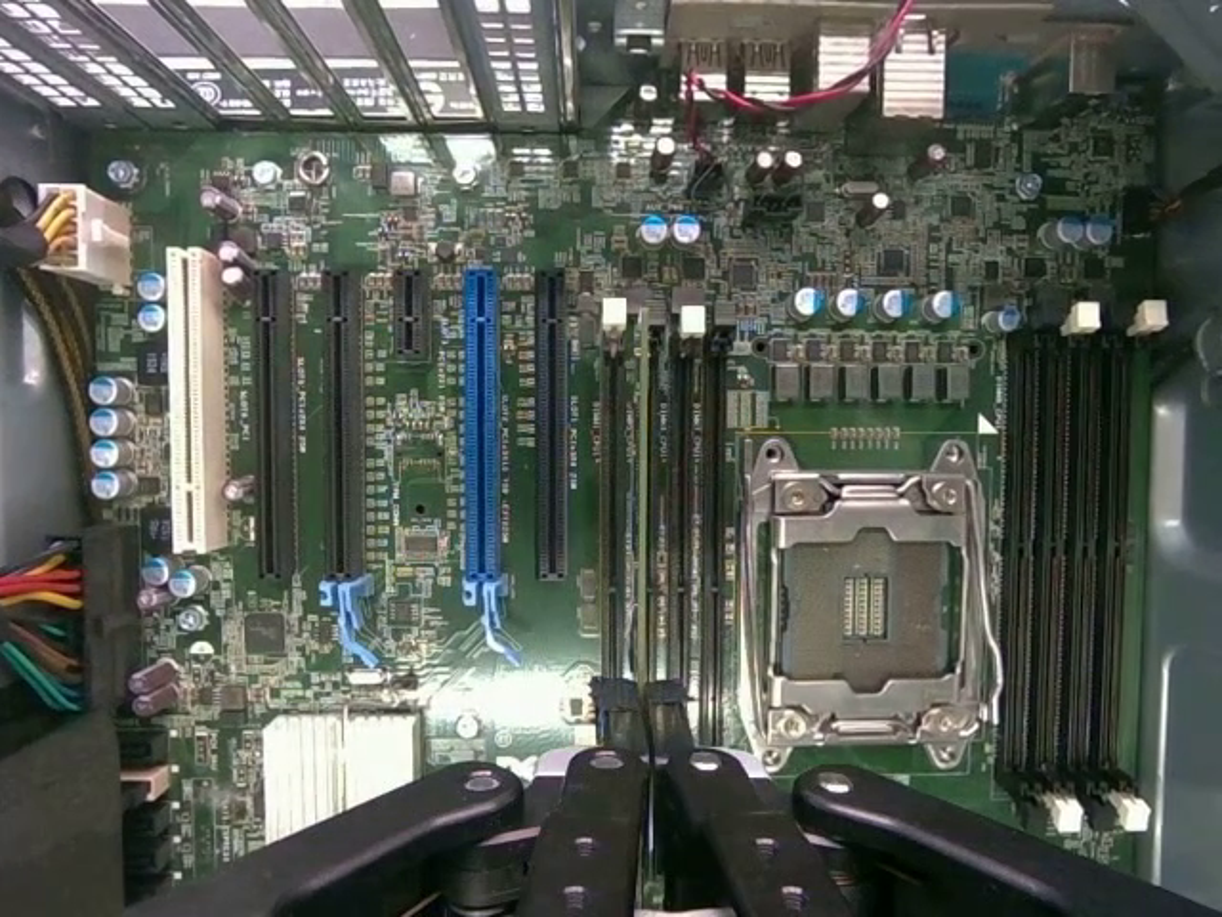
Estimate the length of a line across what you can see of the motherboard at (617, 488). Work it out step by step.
Real span: about 31.8 cm
Opposite edges: (96, 493), (1144, 483)
Span in pixels = sqrt((1144 - 96)^2 + (493 - 483)^2) = 1048 px
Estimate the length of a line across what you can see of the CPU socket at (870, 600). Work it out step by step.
Real span: about 8.3 cm
Opposite edges: (870, 472), (870, 742)
Span in pixels = 742 - 472 = 270 px
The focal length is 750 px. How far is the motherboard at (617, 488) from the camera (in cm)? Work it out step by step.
Distance = focal length * real span / span in pixels = 750 * 31.8 / 1048 = 22.8 cm
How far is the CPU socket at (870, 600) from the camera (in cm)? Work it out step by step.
Distance = focal length * real span / span in pixels = 750 * 8.3 / 270 = 23.1 cm
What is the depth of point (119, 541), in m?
0.214
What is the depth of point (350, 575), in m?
0.222
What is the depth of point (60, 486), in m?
0.215
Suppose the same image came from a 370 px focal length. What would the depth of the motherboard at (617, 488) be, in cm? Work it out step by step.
Distance = focal length * real span / span in pixels = 370 * 31.8 / 1048 = 11.2 cm
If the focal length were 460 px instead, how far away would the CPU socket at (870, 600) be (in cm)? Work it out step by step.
Distance = focal length * real span / span in pixels = 460 * 8.3 / 270 = 14.1 cm
